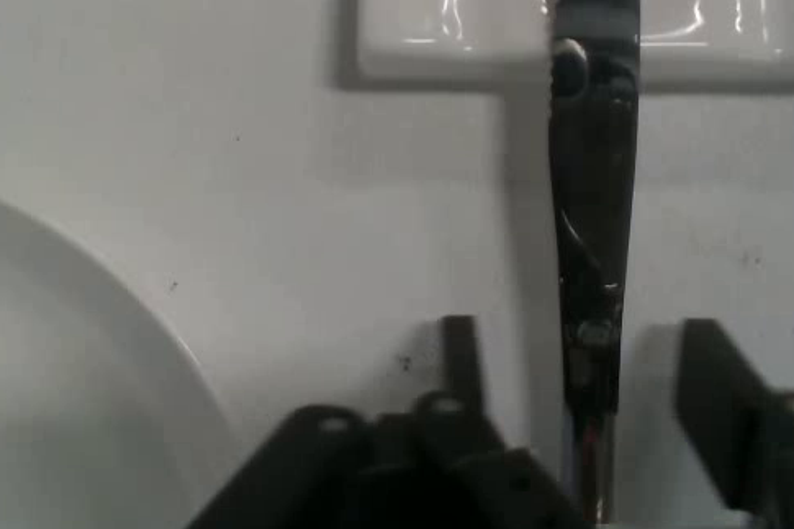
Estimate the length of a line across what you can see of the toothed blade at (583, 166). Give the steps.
Real size: about 1.7 cm
Edge pixels: (551, 165), (634, 168)
Apparent size = sqrt((634 - 551)^2 + (168 - 165)^2) = 83 px
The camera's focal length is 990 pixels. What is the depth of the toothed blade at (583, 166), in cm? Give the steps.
Distance from the camera = focal length * real size / apparent size = 990 * 1.7 / 83 = 20.3 cm
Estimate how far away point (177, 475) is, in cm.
19.6
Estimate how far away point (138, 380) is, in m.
0.195
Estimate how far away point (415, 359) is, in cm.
21.1
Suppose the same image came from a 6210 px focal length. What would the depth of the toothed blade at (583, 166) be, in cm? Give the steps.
Distance from the camera = focal length * real size / apparent size = 6210 * 1.7 / 83 = 127.2 cm
